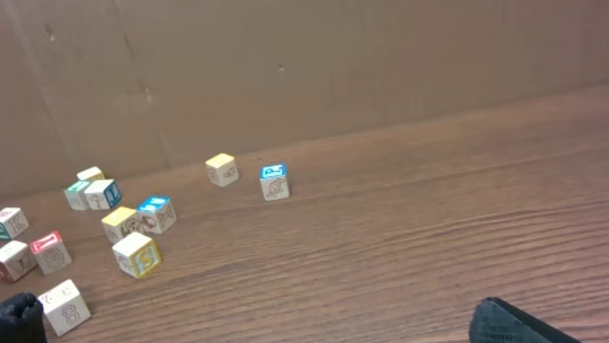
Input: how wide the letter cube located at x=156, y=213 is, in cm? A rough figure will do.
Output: 4 cm.
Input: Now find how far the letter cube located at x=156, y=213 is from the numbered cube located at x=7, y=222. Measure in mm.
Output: 215 mm.
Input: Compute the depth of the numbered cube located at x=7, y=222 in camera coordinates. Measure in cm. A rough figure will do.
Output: 53 cm.
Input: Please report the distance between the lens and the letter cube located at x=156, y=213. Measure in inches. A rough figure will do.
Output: 19 in.
